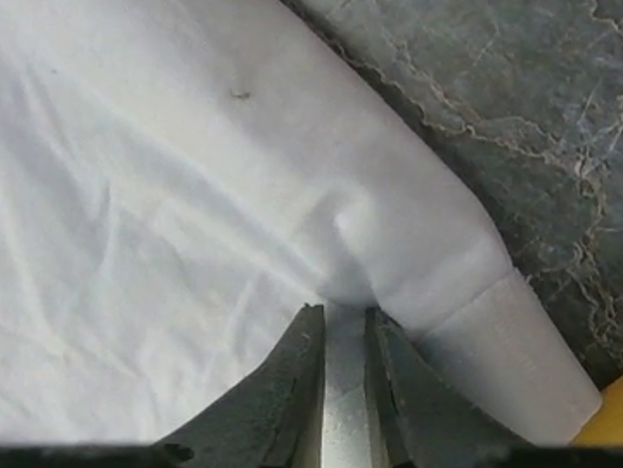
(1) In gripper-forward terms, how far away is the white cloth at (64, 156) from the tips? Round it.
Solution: about 4 centimetres
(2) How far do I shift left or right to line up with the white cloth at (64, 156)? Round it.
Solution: 7 centimetres to the left
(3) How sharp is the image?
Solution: Somewhat soft and slightly blurry
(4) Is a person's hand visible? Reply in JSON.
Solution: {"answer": "no"}
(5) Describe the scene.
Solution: A large white cloth with soft wrinkles and a stitched hem covers most of the view, lying over a dark grey surface with pale, vein-like markings. The dark jaws of a gripper reach in from the bottom edge near a fold in the fabric. A bit of yellow shows in the lower right corner.
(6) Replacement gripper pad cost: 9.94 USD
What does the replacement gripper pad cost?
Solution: The replacement gripper pad costs 9.94 USD.
